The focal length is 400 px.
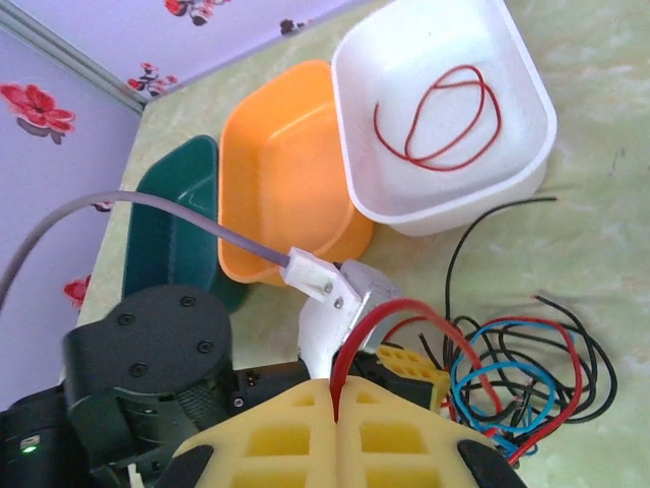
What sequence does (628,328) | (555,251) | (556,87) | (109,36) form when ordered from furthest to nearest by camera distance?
(109,36)
(556,87)
(555,251)
(628,328)

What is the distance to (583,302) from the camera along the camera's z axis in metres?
0.280

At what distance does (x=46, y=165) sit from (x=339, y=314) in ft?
2.374

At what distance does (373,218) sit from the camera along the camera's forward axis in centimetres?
31.8

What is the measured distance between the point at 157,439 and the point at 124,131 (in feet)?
2.640

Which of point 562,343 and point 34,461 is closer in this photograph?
point 34,461

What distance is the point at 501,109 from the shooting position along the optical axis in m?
0.362

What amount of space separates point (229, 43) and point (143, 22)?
14.2 cm

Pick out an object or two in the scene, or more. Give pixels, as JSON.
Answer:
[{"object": "red cable", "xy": [344, 356]}, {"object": "looped red wire", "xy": [437, 116]}]

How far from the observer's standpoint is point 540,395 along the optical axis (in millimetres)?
268

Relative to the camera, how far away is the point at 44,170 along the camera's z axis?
69.5 centimetres

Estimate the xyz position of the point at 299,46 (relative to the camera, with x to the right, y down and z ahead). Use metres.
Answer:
(-0.042, -0.290, 0.575)

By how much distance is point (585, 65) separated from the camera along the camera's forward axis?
1.107 ft

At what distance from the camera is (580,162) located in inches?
12.34

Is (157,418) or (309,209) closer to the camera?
(157,418)

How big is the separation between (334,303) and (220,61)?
0.636 meters

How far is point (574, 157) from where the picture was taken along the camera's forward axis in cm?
31.7

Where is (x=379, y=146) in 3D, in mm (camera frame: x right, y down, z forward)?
(54, -103, 418)
